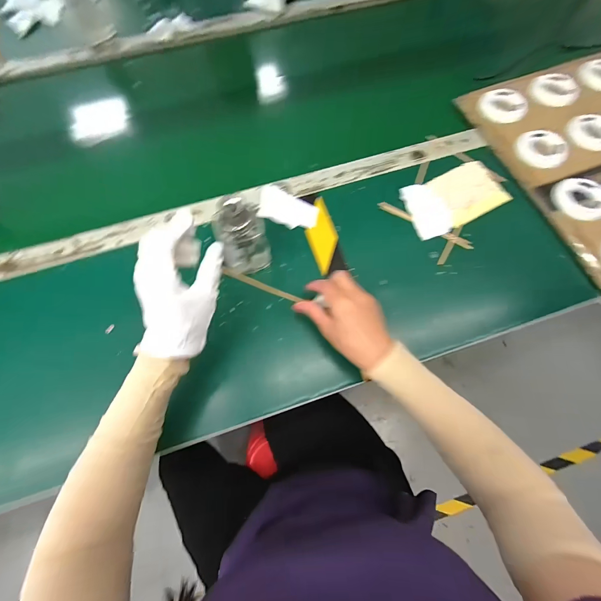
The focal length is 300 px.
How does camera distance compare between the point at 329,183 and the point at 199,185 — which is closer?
the point at 329,183

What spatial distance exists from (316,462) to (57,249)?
1.811 ft

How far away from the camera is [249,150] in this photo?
100.2 cm

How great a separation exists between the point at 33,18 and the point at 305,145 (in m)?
0.711

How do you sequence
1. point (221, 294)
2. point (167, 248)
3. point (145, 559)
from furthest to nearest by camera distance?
point (145, 559)
point (221, 294)
point (167, 248)

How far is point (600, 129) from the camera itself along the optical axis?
1.692 ft

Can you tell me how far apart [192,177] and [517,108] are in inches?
33.60

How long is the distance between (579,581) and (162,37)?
1009mm

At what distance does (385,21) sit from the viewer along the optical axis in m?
0.816

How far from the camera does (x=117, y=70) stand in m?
0.735

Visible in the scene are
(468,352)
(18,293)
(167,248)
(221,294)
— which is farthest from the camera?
(468,352)

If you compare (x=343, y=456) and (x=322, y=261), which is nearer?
(x=322, y=261)

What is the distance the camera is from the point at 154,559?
3.161 feet

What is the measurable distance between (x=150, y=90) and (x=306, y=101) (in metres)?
0.453

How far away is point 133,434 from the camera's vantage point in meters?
0.285

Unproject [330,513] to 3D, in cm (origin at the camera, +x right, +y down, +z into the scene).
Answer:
(3.4, 24.1, 33.8)

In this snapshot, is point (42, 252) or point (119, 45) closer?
point (42, 252)

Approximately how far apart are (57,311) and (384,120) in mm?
1130

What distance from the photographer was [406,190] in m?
0.486

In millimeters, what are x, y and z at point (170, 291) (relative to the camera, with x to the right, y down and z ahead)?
(-117, -8, 269)

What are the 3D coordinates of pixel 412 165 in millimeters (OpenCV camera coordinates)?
(191, -228, 506)

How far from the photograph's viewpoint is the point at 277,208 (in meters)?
0.474

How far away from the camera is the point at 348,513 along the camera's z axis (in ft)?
1.076
